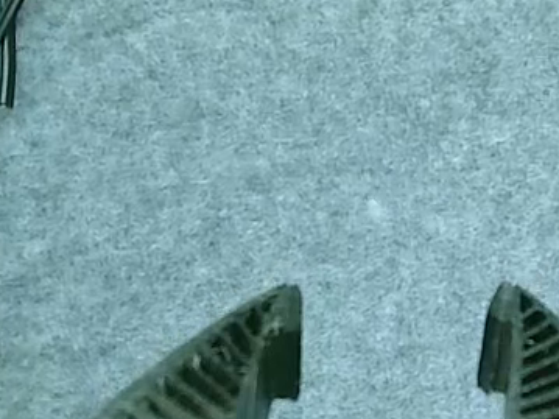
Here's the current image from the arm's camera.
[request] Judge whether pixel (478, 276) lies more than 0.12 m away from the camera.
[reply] Yes
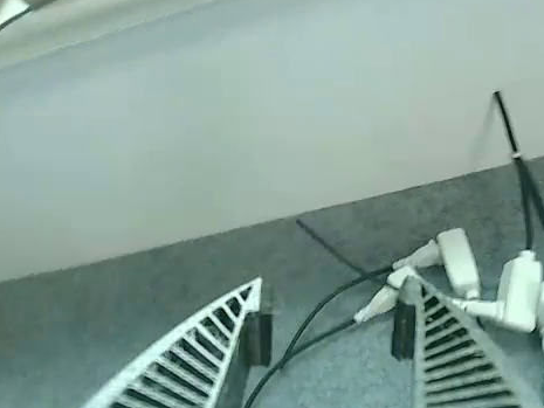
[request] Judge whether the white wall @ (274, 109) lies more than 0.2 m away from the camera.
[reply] Yes
